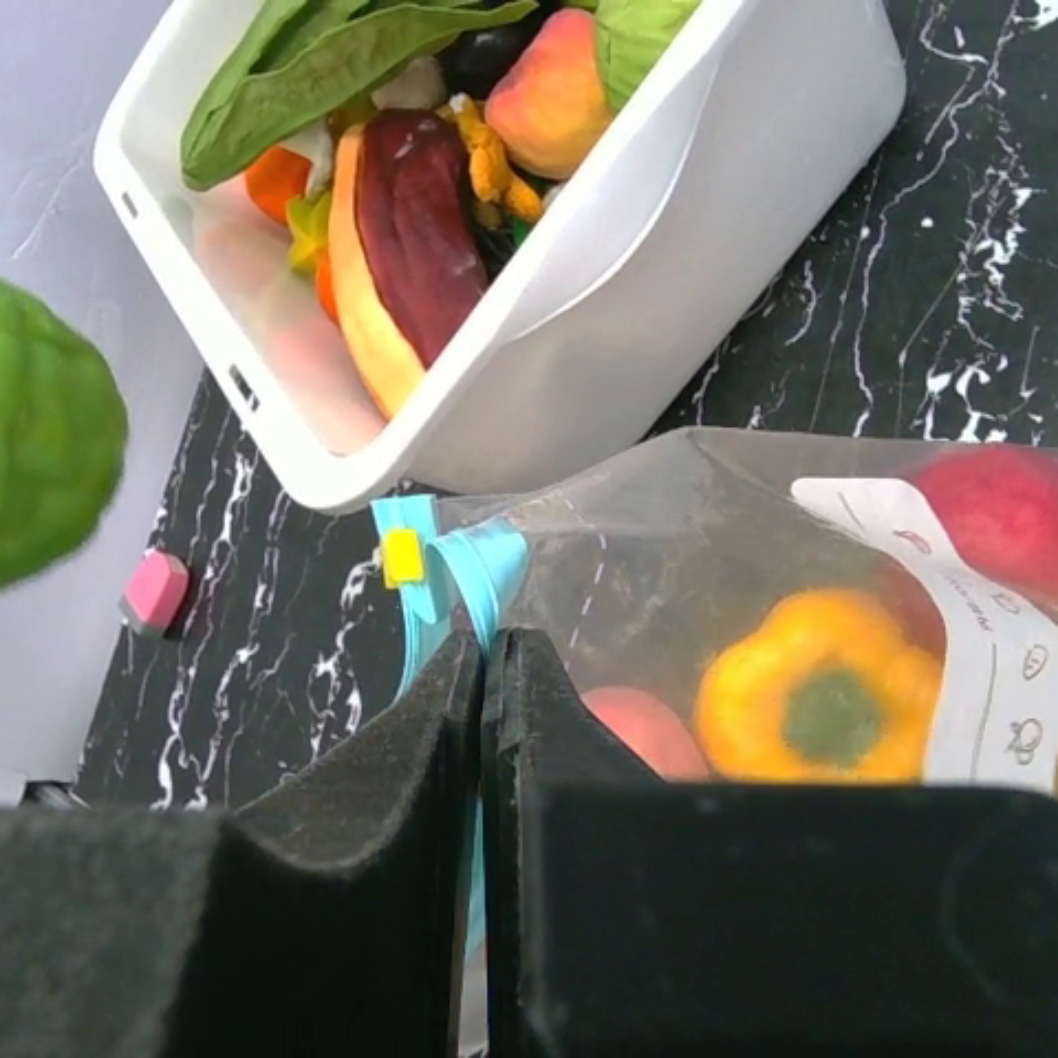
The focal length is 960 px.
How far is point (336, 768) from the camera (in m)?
0.090
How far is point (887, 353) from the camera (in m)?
0.396
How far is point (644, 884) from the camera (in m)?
0.035
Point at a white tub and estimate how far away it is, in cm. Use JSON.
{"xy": [757, 120], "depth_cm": 35.1}
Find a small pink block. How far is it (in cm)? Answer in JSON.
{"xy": [159, 583], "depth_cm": 66.7}
